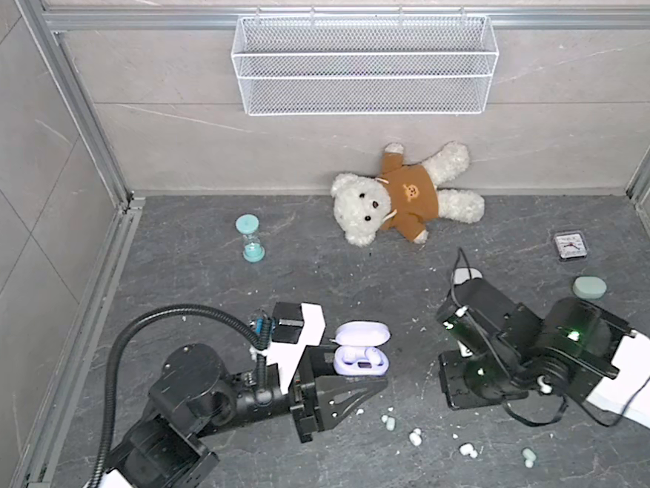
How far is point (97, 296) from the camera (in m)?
1.10
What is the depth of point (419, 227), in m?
1.13
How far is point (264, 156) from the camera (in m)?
1.20
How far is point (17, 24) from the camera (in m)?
0.90
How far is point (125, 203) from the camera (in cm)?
125.5
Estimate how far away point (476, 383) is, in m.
0.61
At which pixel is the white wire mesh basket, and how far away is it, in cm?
(279, 73), 102.1 cm
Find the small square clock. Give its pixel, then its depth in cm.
(570, 245), 111.5 cm
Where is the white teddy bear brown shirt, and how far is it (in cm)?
(405, 197), 112.8 cm
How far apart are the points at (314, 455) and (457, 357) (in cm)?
35.9
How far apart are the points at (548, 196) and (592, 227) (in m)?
0.12
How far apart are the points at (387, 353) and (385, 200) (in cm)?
54.6
